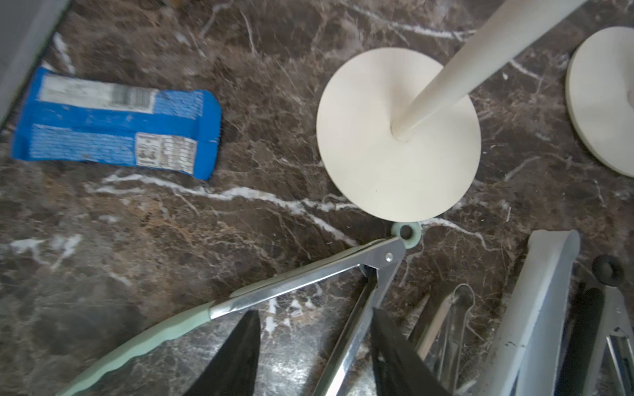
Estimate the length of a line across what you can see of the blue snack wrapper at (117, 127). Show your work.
Actual size ≈ 5.3 cm
Edges: (112, 163), (123, 85)
Size in pixels = √((123 − 112)² + (163 − 85)²) = 79 px
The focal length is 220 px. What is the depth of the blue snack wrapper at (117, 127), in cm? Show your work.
Distance = focal length × actual size / size in pixels = 220 × 5.3 / 79 = 14.8 cm
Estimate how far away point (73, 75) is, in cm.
17.0
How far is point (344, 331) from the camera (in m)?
0.161
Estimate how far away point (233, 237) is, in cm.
16.7
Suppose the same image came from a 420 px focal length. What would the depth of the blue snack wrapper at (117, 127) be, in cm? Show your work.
Distance = focal length × actual size / size in pixels = 420 × 5.3 / 79 = 28.2 cm
